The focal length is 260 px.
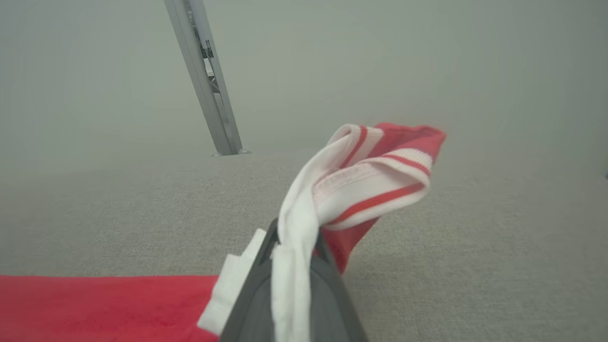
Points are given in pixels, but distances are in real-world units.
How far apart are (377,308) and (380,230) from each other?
73 mm

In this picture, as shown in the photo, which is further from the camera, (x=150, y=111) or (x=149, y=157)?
(x=149, y=157)

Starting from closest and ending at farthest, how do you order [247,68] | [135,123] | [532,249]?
[532,249] < [247,68] < [135,123]

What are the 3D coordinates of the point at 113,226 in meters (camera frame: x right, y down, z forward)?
(-0.207, 0.060, 0.270)

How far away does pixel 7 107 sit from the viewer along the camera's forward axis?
67.4 centimetres

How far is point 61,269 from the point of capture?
22.2 centimetres

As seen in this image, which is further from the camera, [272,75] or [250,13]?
[272,75]

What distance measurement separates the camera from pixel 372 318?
0.549ft

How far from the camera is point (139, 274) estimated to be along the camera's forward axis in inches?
8.25

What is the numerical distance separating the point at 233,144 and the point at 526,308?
26.78 inches

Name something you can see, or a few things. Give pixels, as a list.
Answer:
- striped cloth (370, 173)

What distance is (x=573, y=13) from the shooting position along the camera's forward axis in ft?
1.685

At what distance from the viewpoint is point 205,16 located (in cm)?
55.5

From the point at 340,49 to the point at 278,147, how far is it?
0.941 feet

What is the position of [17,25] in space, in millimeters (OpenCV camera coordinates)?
(-673, -347, 556)

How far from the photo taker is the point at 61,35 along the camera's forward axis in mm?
571

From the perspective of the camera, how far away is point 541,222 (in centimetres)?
22.7

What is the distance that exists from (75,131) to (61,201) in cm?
51.7
